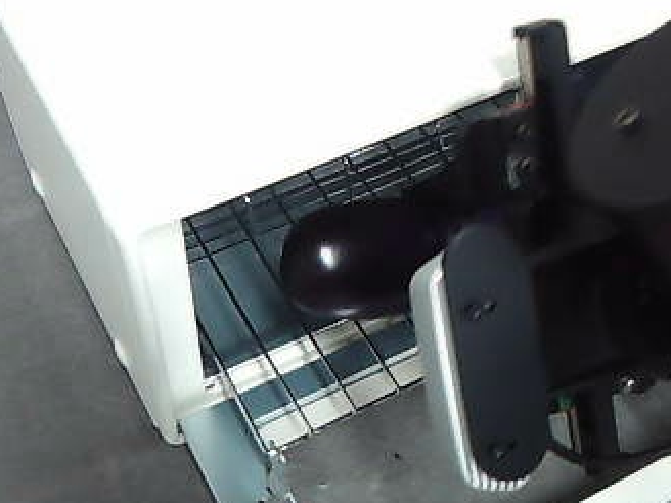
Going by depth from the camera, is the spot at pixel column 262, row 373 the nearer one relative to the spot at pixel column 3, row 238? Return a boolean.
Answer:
True
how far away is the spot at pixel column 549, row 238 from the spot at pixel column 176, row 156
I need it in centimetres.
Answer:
13.7 cm.
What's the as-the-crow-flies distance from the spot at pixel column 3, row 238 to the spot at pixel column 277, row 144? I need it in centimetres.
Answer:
29.3 cm.
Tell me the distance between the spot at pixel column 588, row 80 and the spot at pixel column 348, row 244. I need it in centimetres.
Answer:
10.8 cm.
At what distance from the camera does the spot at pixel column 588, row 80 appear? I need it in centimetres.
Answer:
26.3 cm.
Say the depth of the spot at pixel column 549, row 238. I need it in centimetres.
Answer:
25.8 cm.
